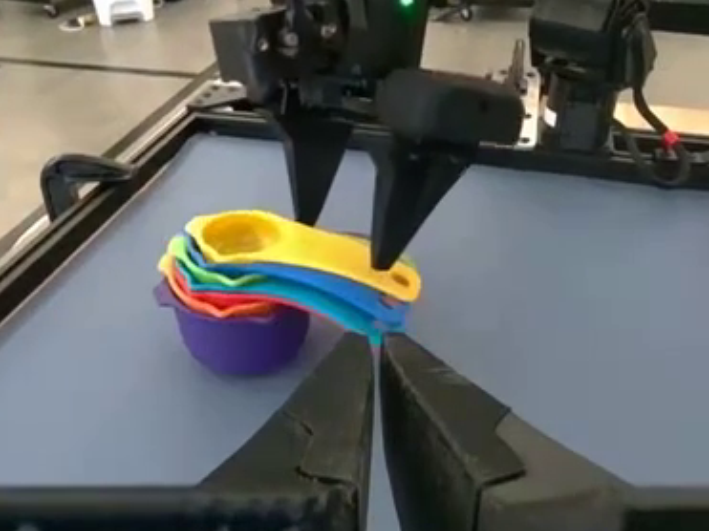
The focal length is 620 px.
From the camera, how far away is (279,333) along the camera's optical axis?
347 millimetres

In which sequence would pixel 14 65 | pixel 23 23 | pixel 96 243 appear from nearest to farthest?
1. pixel 96 243
2. pixel 14 65
3. pixel 23 23

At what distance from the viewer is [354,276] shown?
0.326 m

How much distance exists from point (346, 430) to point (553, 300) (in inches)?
14.75

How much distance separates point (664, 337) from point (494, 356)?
0.109 m

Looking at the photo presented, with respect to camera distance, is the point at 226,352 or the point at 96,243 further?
the point at 96,243

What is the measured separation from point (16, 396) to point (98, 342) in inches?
2.22

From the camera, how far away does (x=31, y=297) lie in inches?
16.50

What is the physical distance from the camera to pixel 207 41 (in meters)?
3.422

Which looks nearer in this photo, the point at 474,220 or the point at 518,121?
the point at 518,121

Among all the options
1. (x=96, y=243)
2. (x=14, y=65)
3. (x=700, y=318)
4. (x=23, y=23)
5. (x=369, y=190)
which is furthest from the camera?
(x=23, y=23)

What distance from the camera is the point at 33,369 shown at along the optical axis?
14.40 inches

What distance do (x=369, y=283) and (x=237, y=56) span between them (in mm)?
132

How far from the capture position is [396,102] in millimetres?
268

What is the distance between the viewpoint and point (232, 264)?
32.0cm

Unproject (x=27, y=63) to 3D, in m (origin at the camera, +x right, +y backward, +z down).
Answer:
(-1.744, -3.162, -1.075)

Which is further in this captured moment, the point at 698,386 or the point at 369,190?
the point at 369,190

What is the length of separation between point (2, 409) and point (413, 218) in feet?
0.836

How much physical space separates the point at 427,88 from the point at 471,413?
0.665 ft

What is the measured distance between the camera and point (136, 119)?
2632 millimetres

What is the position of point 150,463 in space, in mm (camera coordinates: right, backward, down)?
(-106, -317, 102)

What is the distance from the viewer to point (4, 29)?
357.7 centimetres

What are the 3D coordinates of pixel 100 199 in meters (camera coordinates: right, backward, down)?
(-0.208, -0.494, -0.054)
